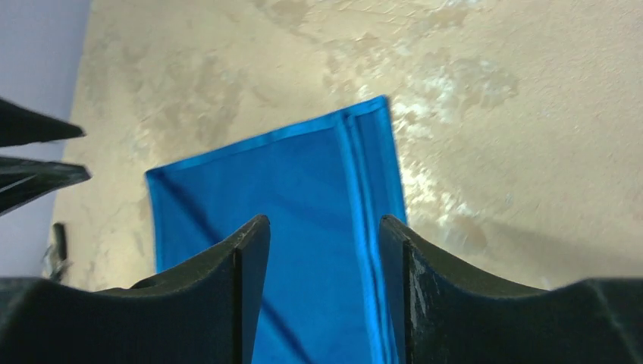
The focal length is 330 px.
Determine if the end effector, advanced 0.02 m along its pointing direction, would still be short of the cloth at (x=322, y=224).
yes
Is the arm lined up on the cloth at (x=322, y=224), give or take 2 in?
no
